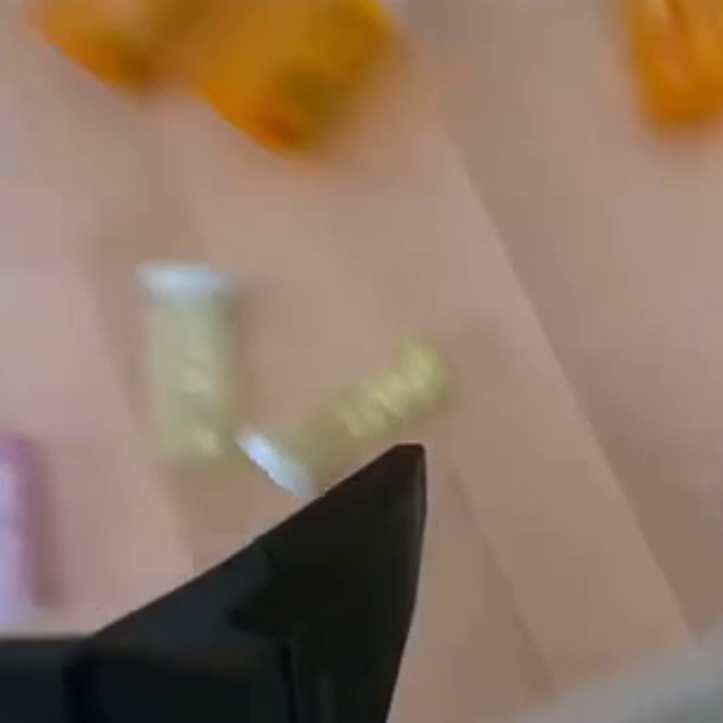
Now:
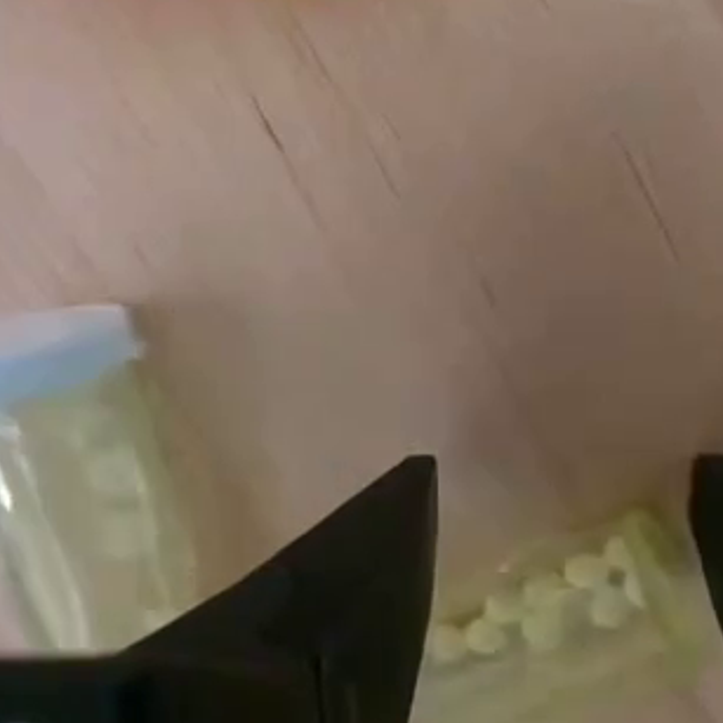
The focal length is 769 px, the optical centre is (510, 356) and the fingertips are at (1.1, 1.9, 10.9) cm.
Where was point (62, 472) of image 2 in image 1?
[179, 342]
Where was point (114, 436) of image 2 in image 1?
[208, 336]
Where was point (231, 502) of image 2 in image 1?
[253, 384]
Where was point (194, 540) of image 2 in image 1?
[227, 400]
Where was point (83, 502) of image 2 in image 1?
[183, 359]
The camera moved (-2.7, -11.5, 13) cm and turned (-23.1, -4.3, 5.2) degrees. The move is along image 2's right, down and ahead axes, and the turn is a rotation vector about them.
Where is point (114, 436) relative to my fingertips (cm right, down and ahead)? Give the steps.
Same point in image 1: (208, 336)
Lens distortion: small
With the camera's turn undone = (208, 336) rotated by (23.1, 4.3, -5.2) degrees = (234, 38)
Disparity in y = 38 - 436 = -398 px
Pixels from centre = 38 - 356 = -318 px
Depth = (focal length * move down - pixels from centre * move ahead) / disparity = (769 * (-11.5) - (-318) * 13) / (-398) = (-8843.5 - (-4134)) / (-398) = -4709.5 / (-398) = 11.8 cm
Right of the camera = (x - centre x) * depth / focal length = (114 - 510) * 11.8 / 769 = -6.1 cm
Down from the camera = (y - centre y) * depth / focal length = (436 - 356) * 11.8 / 769 = 1.2 cm
Offset = (right, down, depth) - fingertips = (-6.1, 1.2, 11.8) - (1.1, 1.9, 10.9) = (-7.2, -0.7, 0.9) cm
Between the fingers? no
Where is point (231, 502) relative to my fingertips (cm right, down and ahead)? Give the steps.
Same point in image 1: (253, 384)
Lens distortion: small
With the camera's turn undone = (253, 384) rotated by (23.1, 4.3, -5.2) degrees = (291, 87)
Disparity in y = 87 - 502 = -415 px
Pixels from centre = 87 - 356 = -269 px
Depth = (focal length * move down - pixels from centre * move ahead) / disparity = (769 * (-11.5) - (-269) * 13) / (-415) = (-8843.5 - (-3497)) / (-415) = -5346.5 / (-415) = 12.9 cm
Right of the camera = (x - centre x) * depth / focal length = (231 - 510) * 12.9 / 769 = -4.7 cm
Down from the camera = (y - centre y) * depth / focal length = (502 - 356) * 12.9 / 769 = 2.4 cm
Offset = (right, down, depth) - fingertips = (-4.7, 2.4, 12.9) - (1.1, 1.9, 10.9) = (-5.8, 0.5, 2.0) cm
Between the fingers? no
